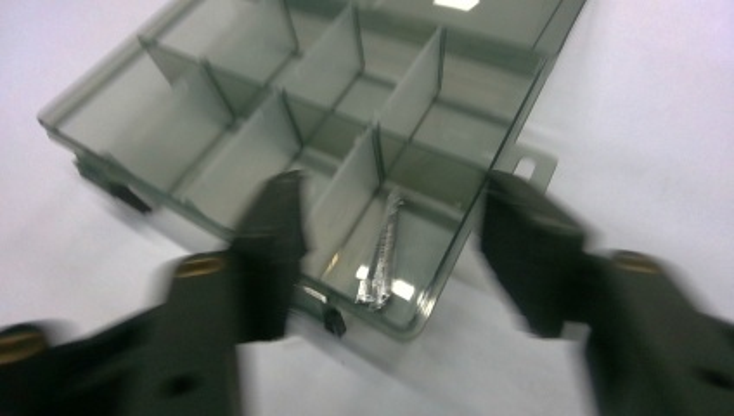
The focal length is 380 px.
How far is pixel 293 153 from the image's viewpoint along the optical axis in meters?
0.192

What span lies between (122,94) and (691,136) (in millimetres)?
287

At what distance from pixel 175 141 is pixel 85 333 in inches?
3.76

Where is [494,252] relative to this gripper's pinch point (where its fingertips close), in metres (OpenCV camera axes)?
(0.023, 0.005, -0.018)

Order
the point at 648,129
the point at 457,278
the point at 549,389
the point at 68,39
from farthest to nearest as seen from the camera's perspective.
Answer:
the point at 68,39
the point at 648,129
the point at 457,278
the point at 549,389

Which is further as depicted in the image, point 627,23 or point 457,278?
point 627,23

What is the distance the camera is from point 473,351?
145 mm

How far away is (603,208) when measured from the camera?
165mm

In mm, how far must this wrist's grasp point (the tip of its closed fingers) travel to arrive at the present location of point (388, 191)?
69

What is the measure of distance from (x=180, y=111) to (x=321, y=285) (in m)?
0.119

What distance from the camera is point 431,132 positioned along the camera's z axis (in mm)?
195

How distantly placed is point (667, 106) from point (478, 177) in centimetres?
12.5

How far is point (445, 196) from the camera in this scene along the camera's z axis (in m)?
0.165

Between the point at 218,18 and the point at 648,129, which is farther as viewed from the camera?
the point at 218,18

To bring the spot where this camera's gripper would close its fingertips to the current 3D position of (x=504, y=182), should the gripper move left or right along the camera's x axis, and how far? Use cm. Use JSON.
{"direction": "right", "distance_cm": 2.6}

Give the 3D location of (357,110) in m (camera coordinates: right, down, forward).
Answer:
(-0.005, -0.054, 0.207)

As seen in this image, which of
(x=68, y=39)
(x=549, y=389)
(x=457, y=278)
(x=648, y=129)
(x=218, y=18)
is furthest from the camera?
(x=68, y=39)

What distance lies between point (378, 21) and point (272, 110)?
7.1 centimetres

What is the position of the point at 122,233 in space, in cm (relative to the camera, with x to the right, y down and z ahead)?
(-12.3, 1.3, 18.8)

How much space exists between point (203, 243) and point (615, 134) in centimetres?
20.6

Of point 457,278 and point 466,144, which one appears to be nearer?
point 457,278

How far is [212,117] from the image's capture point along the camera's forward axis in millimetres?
198

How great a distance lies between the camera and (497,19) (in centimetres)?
22.6

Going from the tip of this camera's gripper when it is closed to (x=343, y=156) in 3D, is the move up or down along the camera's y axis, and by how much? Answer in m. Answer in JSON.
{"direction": "up", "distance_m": 0.032}

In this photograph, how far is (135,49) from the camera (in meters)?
0.198

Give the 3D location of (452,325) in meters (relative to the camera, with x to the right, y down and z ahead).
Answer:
(0.034, 0.047, 0.150)

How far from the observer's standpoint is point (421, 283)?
0.158 meters
